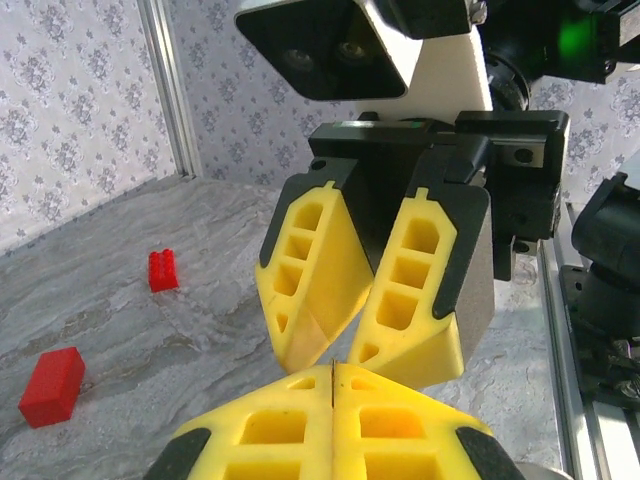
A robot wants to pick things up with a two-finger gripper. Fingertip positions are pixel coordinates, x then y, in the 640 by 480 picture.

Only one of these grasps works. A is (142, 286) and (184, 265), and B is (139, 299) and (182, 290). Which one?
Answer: A

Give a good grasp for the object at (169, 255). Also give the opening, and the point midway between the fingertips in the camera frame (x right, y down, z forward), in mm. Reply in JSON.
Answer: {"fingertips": [[143, 277], [185, 268]], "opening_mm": 52, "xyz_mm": [-207, 42, 505]}

